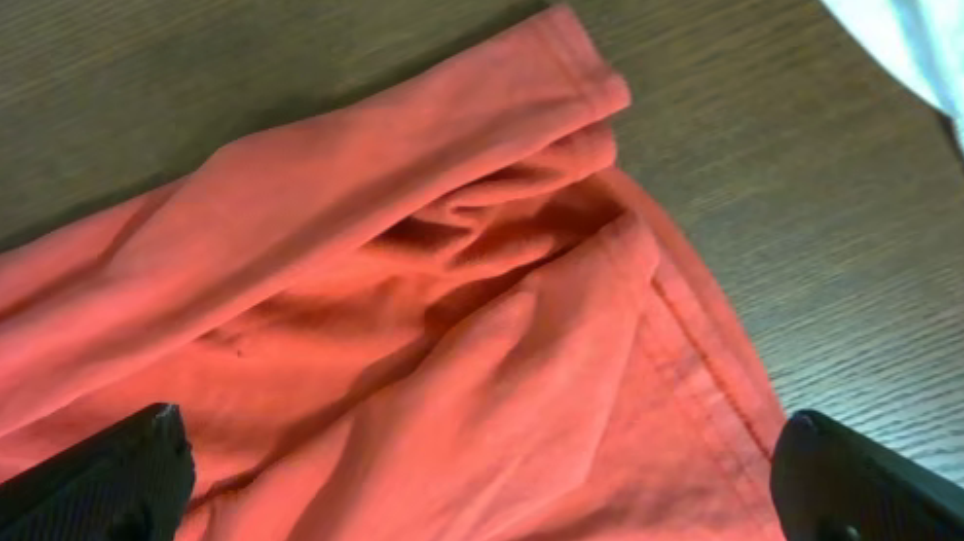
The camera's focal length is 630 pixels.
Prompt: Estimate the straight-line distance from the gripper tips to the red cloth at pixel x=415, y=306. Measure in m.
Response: 0.135 metres

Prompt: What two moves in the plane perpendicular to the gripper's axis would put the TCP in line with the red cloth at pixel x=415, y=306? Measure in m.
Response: 0.024 metres left and 0.056 metres down

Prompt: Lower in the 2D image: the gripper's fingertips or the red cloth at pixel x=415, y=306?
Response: the gripper's fingertips

